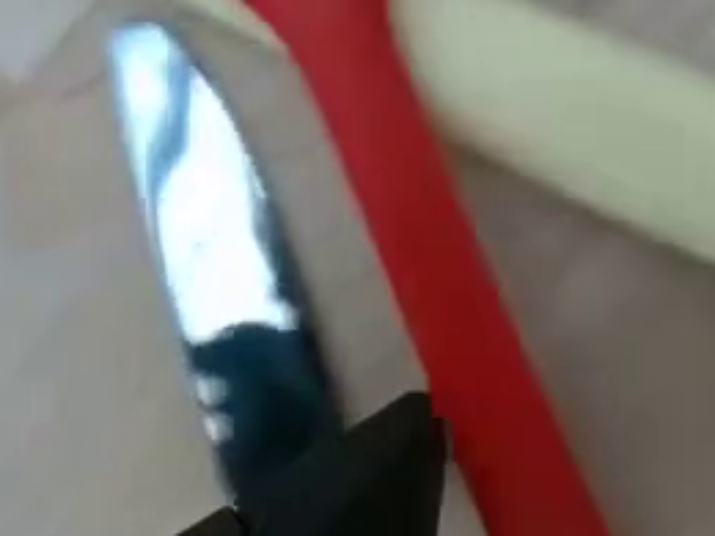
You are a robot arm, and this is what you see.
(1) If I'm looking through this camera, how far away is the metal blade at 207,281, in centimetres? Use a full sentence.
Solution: The camera sees the metal blade at 207,281 at a depth of 11.8cm.
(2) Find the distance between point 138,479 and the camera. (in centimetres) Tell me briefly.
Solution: Point 138,479 has a depth from the camera of 12.7cm.
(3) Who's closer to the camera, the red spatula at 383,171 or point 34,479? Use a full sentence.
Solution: In this photo, of the red spatula at 383,171 and point 34,479, the one closer to the camera is the red spatula at 383,171.
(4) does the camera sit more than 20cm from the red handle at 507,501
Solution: No.
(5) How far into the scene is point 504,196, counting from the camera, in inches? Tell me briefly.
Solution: The distance from the camera to point 504,196 is 4.3in.
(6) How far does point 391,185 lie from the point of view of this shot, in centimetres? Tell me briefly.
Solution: The camera is separated from point 391,185 by 10.8cm.
